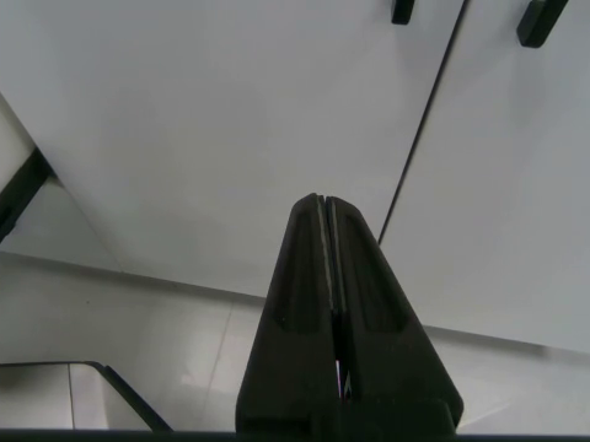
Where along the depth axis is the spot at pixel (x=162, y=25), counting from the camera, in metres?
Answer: I'd say 0.290m.
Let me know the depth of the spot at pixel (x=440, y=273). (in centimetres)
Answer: About 44.5cm from the camera.
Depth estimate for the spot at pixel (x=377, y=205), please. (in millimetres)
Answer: 384mm or so.
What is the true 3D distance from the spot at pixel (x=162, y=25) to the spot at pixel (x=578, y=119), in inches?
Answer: I get 11.7in.
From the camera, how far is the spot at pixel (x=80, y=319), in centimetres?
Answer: I'd estimate 66.4cm.
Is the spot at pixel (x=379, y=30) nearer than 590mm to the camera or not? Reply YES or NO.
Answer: YES
